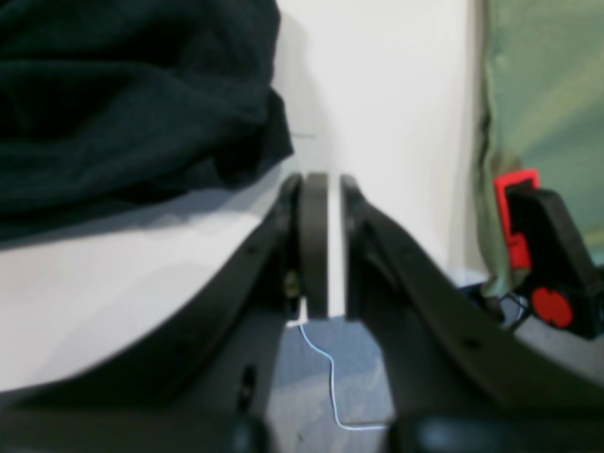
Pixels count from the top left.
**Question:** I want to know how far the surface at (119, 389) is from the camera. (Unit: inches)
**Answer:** Its depth is about 1.9 in.

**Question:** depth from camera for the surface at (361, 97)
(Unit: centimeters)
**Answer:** Roughly 16.9 cm from the viewpoint.

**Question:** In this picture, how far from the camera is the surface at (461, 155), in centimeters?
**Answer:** Its depth is about 18.6 cm.

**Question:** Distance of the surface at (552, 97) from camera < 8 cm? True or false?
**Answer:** false

